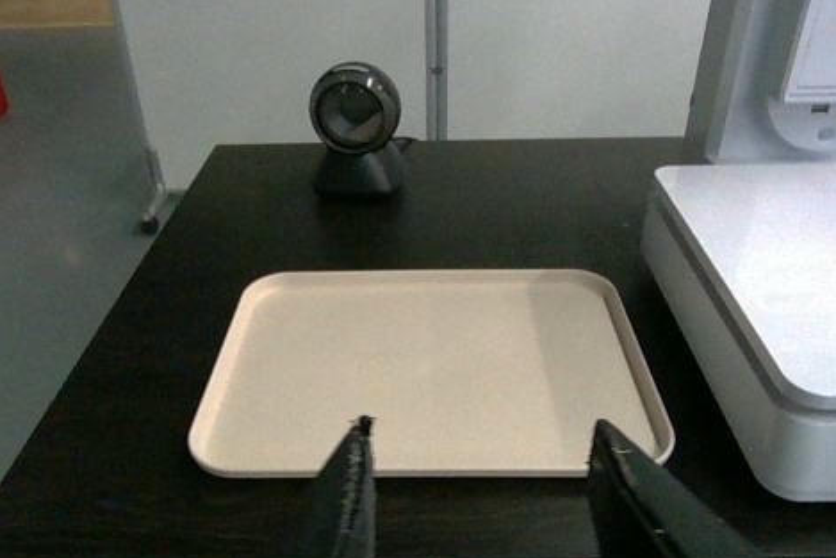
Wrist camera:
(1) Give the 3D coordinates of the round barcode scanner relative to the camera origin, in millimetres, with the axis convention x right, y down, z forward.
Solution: (-59, -180, 710)
